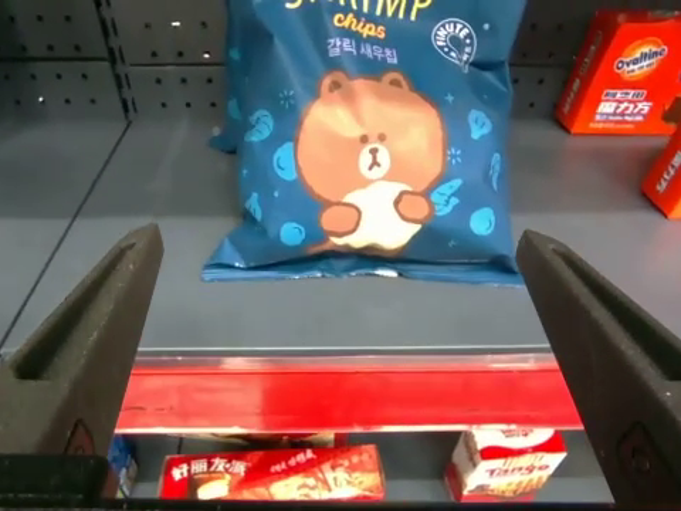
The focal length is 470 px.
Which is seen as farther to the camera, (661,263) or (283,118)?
(661,263)

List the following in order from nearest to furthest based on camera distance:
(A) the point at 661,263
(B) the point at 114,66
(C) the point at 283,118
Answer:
(C) the point at 283,118 < (A) the point at 661,263 < (B) the point at 114,66

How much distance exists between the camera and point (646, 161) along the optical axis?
0.428 metres

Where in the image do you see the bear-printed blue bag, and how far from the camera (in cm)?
(371, 142), 25.3 cm

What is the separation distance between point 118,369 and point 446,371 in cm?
19.8

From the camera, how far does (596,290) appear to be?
3.99 inches

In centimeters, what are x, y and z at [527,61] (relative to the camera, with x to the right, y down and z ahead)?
(17.7, -18.5, 45.0)

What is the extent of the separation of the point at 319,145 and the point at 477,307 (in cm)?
13.4

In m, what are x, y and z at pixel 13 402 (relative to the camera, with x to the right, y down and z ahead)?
(-0.050, 0.023, 0.067)

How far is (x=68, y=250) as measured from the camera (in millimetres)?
299

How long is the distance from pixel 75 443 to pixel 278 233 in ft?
0.646

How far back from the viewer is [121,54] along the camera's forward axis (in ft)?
1.313

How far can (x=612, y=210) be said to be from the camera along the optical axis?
36.8cm

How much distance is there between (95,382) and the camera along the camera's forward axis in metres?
0.080

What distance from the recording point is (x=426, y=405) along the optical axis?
0.262 meters

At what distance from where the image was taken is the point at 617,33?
1.311 ft

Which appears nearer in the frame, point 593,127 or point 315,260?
point 315,260
